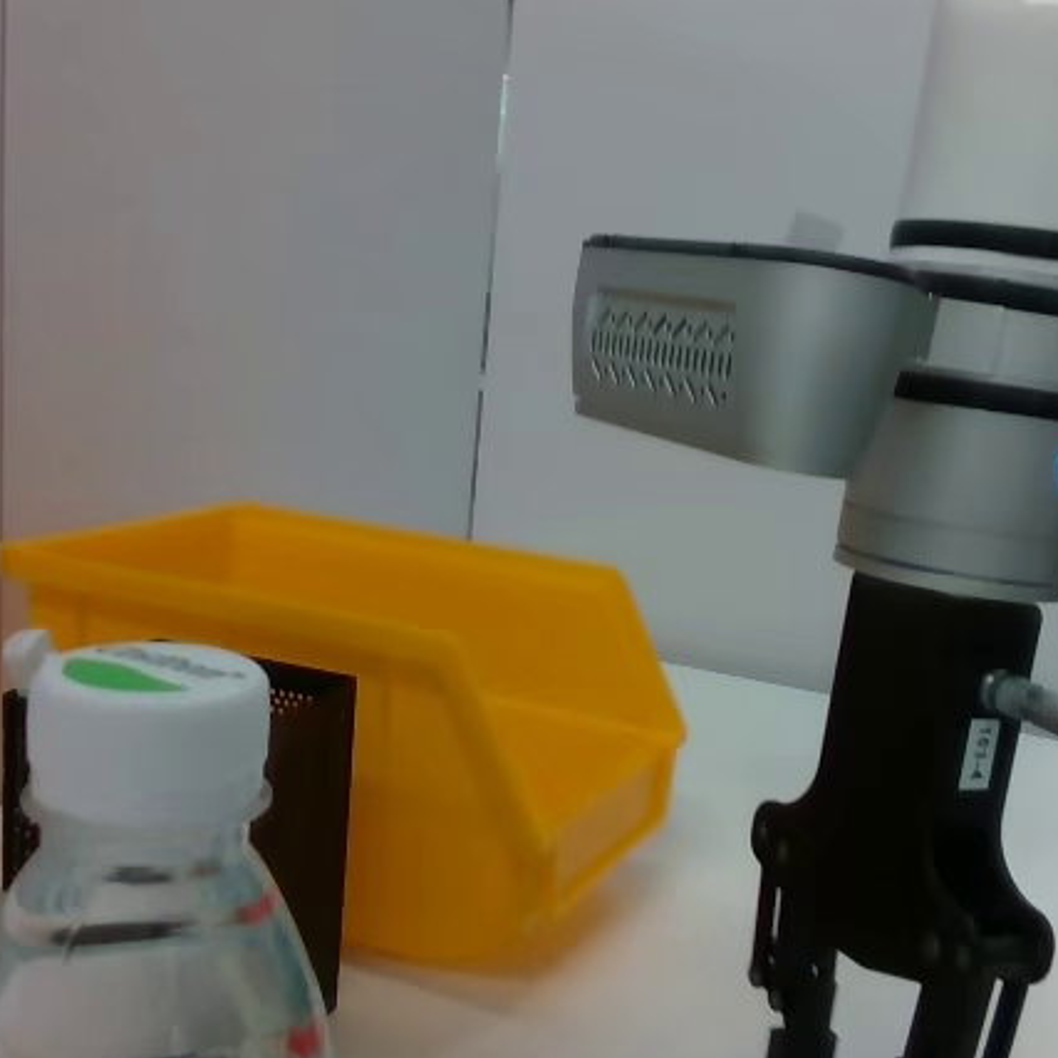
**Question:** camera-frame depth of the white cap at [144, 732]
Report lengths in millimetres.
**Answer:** The white cap at [144, 732] sits about 197 millimetres away.

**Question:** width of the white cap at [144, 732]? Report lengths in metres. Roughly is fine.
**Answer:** My estimate is 0.03 metres.

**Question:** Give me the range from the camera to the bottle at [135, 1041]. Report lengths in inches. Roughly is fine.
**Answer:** About 8 inches.

